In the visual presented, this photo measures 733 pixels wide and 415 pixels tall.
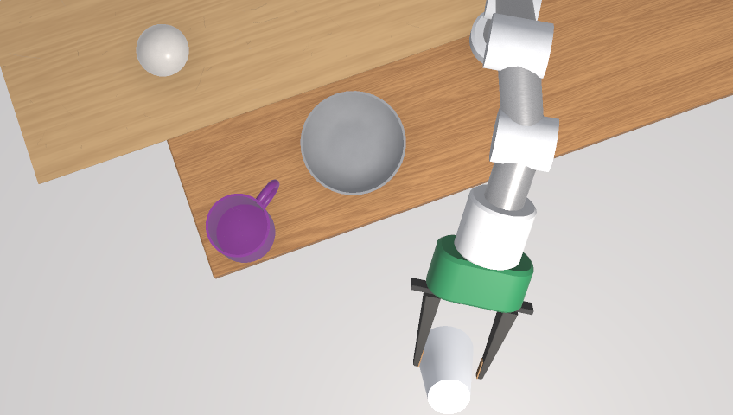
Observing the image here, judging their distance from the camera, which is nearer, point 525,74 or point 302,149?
point 525,74

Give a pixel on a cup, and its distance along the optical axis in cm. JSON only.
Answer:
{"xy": [447, 369], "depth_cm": 133.8}

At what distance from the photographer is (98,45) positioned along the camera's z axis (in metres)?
1.62

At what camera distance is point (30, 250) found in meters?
2.19

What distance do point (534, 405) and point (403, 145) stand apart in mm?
768

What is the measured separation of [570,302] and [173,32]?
94.8 centimetres

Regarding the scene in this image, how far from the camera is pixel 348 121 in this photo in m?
1.60

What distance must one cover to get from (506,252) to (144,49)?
0.57 m

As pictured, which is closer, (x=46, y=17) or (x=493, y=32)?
(x=493, y=32)

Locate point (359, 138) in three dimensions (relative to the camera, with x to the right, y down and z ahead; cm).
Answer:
(-0.9, -8.9, 160.0)

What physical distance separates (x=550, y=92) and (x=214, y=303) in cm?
82.8

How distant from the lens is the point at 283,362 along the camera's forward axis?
2170 millimetres

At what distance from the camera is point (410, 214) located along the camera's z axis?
220.1 centimetres

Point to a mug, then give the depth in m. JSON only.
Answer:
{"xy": [242, 225], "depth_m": 1.587}

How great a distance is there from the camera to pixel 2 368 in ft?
7.12

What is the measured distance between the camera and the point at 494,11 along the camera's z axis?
1.41m

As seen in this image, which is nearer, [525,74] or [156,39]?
[525,74]

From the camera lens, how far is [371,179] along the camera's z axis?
5.199 feet

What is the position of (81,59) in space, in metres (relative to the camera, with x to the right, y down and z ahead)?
(-0.372, -0.194, 1.615)
